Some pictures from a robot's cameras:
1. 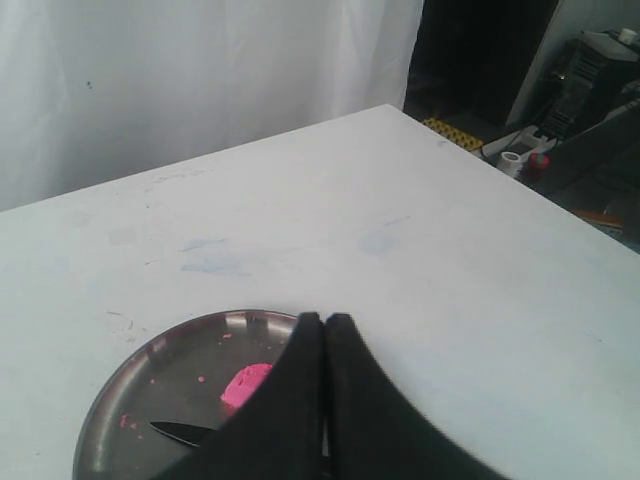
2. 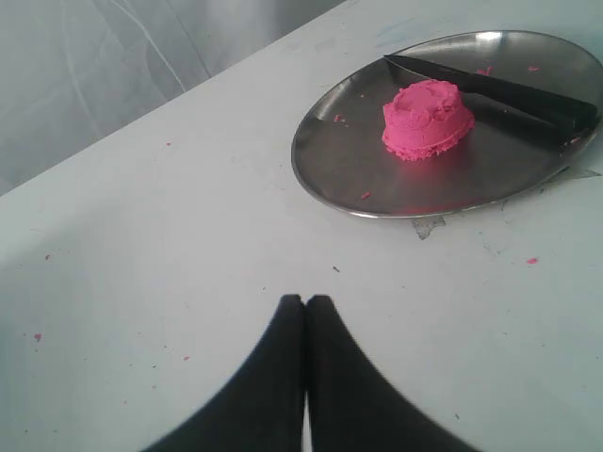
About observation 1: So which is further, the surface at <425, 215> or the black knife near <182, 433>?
For the surface at <425, 215> versus the black knife near <182, 433>, the deeper object is the surface at <425, 215>.
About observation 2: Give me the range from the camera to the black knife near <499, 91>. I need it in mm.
The distance between the lens and the black knife near <499, 91> is 368 millimeters.
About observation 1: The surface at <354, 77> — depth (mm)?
The surface at <354, 77> appears at a camera distance of 1002 millimeters.
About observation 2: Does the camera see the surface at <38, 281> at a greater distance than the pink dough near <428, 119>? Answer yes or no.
Yes.
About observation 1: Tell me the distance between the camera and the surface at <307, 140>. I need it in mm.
The surface at <307, 140> lies at roughly 859 millimeters from the camera.
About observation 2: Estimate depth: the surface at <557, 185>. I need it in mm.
The surface at <557, 185> sits 320 millimeters from the camera.
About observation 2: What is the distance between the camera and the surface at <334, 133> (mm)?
Looking through the camera, the surface at <334, 133> is about 436 millimeters away.
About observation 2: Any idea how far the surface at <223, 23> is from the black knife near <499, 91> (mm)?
In the real scene, the surface at <223, 23> and the black knife near <499, 91> are separated by 554 millimeters, point to point.
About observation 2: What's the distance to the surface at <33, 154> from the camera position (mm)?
Measured from the camera, the surface at <33, 154> is 784 millimeters away.
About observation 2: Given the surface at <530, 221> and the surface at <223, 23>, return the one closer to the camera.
Out of the surface at <530, 221> and the surface at <223, 23>, closest to the camera is the surface at <530, 221>.
